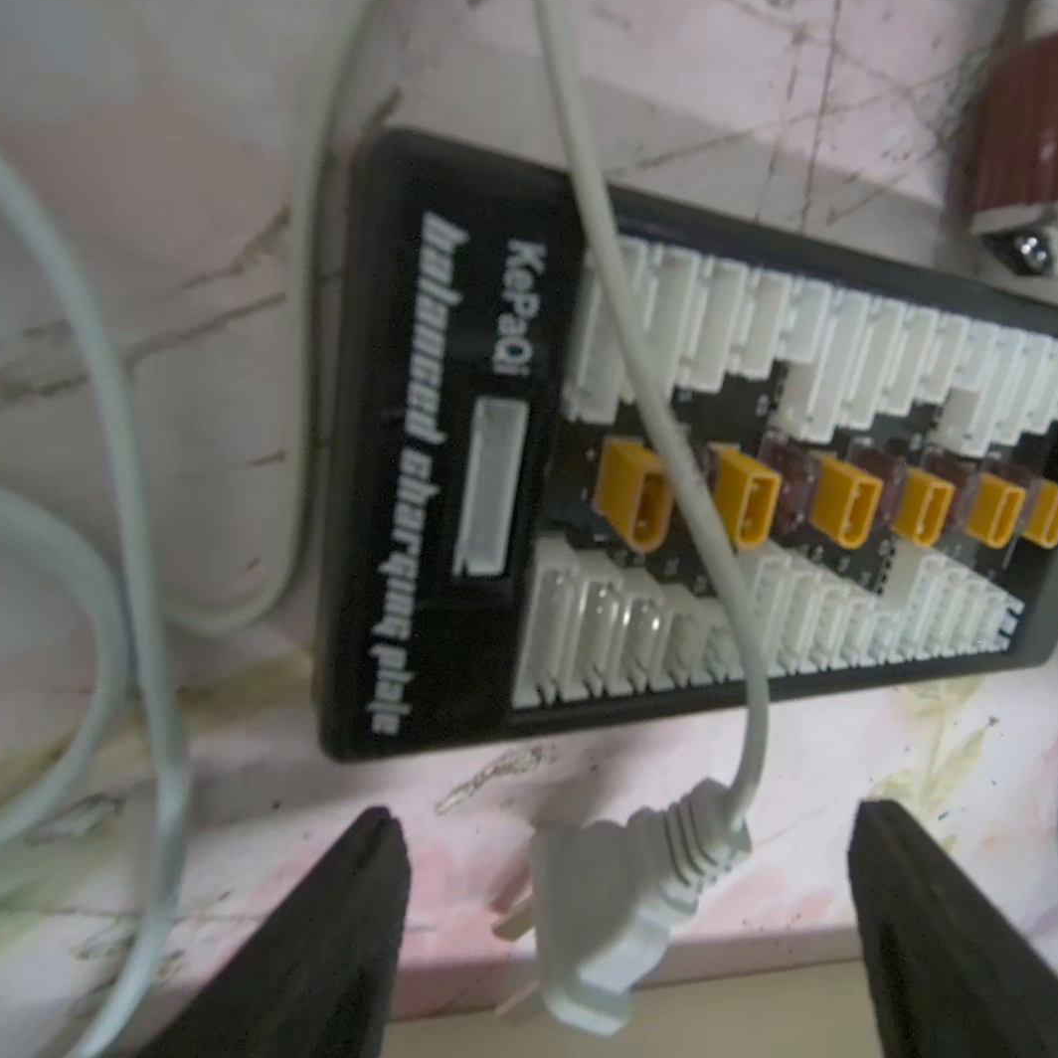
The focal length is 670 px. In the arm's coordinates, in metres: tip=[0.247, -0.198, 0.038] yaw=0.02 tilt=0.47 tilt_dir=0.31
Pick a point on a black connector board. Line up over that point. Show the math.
Black connector board: pixel (932, 410)
Spot straight below the gripper: (564, 722)
Error right in the picture ≈ 0.058 m
Error up in the picture ≈ 0.050 m
Picture right, in the arm's axes = (cos(yaw), sin(yaw)) = (cos(0.02), sin(0.02)) = (1.000, 0.020)
Picture up, in the arm's axes = (-sin(yaw), cos(yaw)) = (-0.020, 1.000)
Move = error right * picture right + error up * picture up = 0.058 * (1.000, 0.020) + 0.050 * (-0.020, 1.000) = (0.057, 0.051) m
New position = tip + move = (0.247, -0.198) + (0.057, 0.051) = (0.304, -0.147) m
Distance to move = sqrt(0.057^2 + 0.051^2) = 0.076 m
Lined up already (within 0.02 m)? 0.076 >= 0.02, so no
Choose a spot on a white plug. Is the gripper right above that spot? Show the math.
White plug: pixel (619, 882)
Spot straight below the gripper: (564, 722)
Error right in the picture ≈ 0.001 m
Error up in the picture ≈ -0.016 m
Picture right, in the arm's axes = (cos(yaw), sin(yaw)) = (cos(0.02), sin(0.02)) = (1.000, 0.020)
Picture up, in the arm's axes = (-sin(yaw), cos(yaw)) = (-0.020, 1.000)
Move = error right * picture right + error up * picture up = 0.001 * (1.000, 0.020) + (-0.016) * (-0.020, 1.000) = (0.001, -0.016) m
New position = tip + move = (0.247, -0.198) + (0.001, -0.016) = (0.248, -0.214) m
Distance to move = sqrt(0.001^2 + (-0.016)^2) = 0.016 m
Lined up (within 0.02 m)? 0.016 < 0.02, so yes
